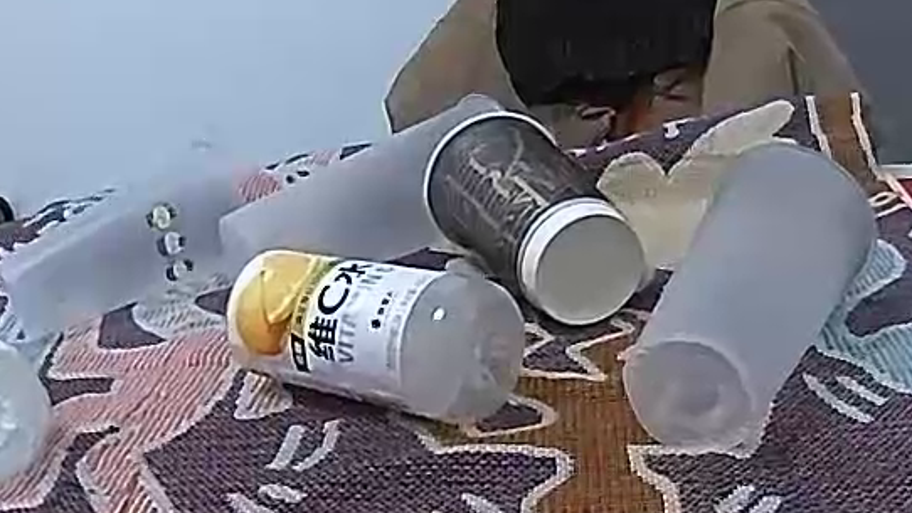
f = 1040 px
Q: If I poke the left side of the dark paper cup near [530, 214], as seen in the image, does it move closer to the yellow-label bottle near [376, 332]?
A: no
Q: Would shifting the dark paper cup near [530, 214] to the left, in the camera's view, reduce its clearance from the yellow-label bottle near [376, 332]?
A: yes
